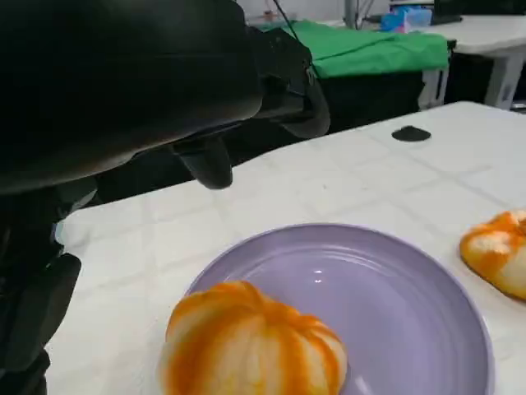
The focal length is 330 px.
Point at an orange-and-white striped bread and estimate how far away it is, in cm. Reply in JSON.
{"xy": [256, 341], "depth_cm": 16.5}
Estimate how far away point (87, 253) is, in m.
0.353
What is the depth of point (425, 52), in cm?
70.8
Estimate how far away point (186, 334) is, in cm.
17.1
